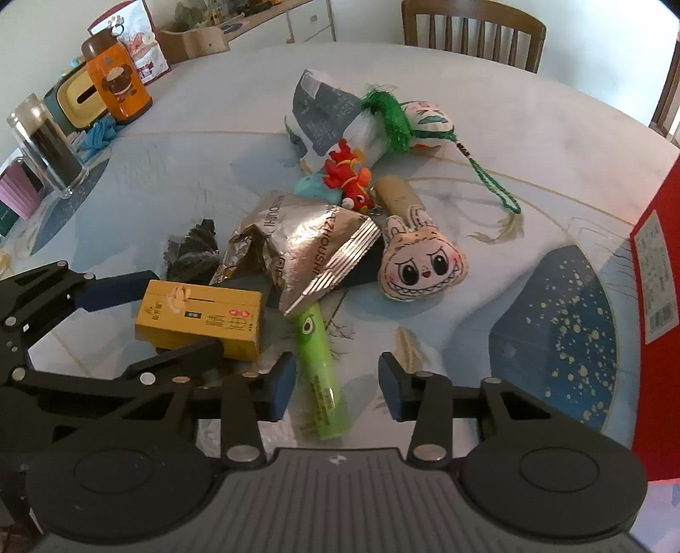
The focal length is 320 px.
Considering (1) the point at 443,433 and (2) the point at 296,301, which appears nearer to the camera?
(1) the point at 443,433

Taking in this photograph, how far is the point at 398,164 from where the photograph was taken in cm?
25.6

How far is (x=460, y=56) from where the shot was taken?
1.218ft

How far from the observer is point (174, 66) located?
0.566m

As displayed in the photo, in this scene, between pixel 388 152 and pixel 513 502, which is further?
pixel 388 152

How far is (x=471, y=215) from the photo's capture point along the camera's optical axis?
220 millimetres

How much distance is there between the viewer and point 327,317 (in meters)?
0.195

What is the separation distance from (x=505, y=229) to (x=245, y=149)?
25.9cm

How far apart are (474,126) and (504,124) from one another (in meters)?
0.037

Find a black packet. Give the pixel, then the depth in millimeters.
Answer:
[194, 251], 202 millimeters

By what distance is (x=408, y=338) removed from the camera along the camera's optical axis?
18.1 cm

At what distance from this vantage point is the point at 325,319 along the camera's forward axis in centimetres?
19.5

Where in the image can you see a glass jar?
[47, 145]

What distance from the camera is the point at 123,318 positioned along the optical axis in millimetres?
218

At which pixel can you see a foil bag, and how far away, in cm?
(306, 243), 17.3 cm

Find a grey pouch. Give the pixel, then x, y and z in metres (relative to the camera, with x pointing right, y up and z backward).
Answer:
(327, 115), at (-0.007, 0.134, -0.229)

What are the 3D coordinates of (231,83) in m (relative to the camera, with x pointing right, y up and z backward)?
(-0.167, 0.320, -0.414)

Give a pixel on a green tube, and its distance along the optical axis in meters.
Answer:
(321, 374), 0.163 meters

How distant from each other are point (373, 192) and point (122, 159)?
14.87 inches

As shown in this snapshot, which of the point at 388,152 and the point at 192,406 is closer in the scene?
the point at 192,406

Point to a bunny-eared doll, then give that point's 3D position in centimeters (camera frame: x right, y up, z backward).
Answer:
(421, 264), at (4.8, 1.1, -17.5)

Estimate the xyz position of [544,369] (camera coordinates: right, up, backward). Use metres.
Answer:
(0.125, -0.052, -0.157)

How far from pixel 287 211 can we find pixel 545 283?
0.176m
